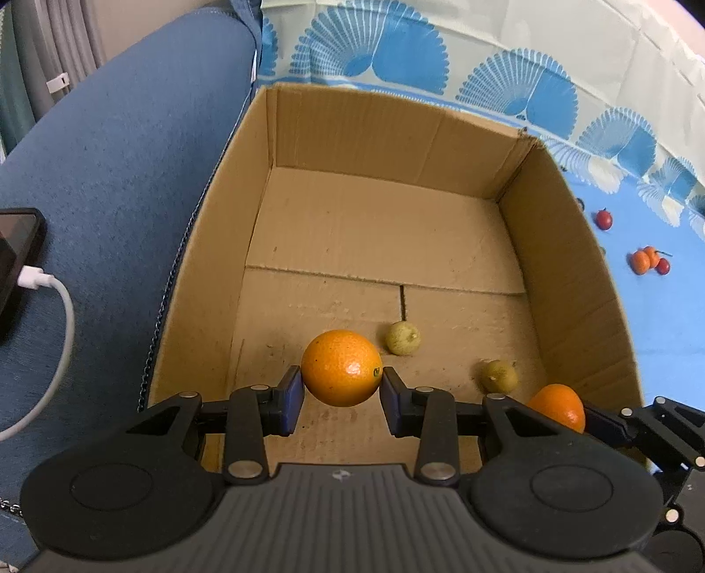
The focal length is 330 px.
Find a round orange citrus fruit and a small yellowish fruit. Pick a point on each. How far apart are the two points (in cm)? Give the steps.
Round orange citrus fruit: at (341, 365), depth ≈ 13.2 cm
Small yellowish fruit: at (402, 341), depth ≈ 23.5 cm
Gap in the image plane ≈ 4.4 cm
Depth gap = 23.5 − 13.2 = 10.3 cm
Total distance = √(gap in the image plane² + depth gap²) = √(4.4² + 10.3²) = 11.2 cm
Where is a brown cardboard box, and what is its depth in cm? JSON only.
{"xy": [348, 210], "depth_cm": 30.7}
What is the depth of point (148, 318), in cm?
19.9
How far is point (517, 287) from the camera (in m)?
0.284
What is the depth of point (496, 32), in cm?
36.6
